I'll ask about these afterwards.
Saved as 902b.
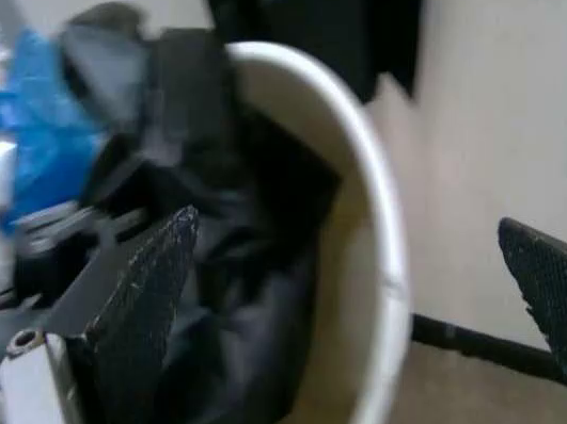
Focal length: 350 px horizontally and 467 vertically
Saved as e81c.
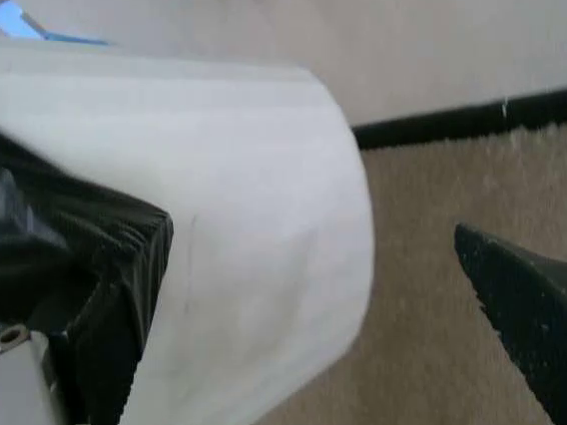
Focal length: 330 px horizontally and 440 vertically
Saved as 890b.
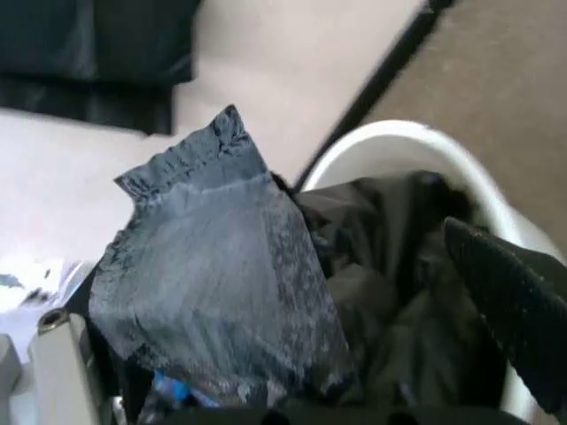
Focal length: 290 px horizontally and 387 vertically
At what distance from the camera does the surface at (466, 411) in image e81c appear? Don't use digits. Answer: Sixteen inches
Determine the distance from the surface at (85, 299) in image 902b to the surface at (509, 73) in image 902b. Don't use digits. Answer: Seventeen inches
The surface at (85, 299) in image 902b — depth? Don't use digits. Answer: Three inches
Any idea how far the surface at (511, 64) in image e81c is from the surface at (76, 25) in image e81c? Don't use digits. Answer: Thirty inches
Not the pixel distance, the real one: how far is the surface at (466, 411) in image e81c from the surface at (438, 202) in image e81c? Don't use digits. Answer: Nine inches
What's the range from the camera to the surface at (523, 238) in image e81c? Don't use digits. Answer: Eighteen inches
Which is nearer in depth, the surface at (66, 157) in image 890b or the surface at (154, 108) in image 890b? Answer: The surface at (154, 108) in image 890b
